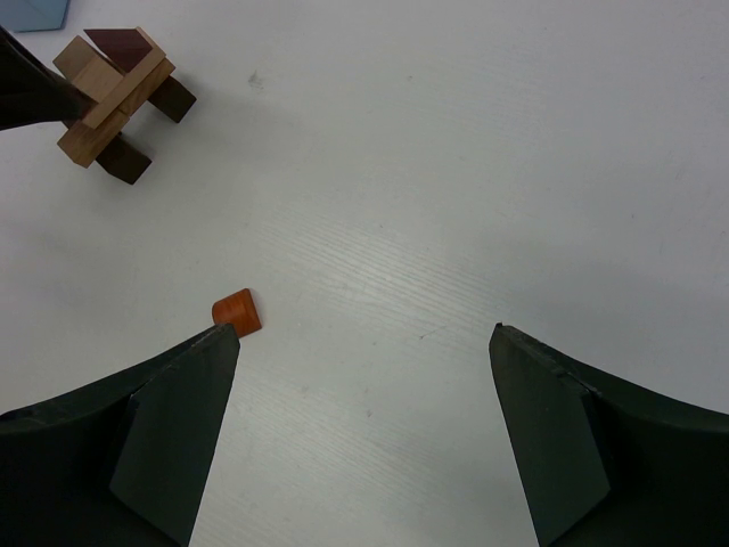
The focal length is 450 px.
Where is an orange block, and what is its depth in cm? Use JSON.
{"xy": [237, 311], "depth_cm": 35.1}
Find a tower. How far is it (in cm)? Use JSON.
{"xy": [112, 92], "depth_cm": 36.3}
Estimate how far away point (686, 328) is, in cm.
29.2
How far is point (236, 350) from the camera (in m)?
0.15
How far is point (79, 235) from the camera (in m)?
0.42
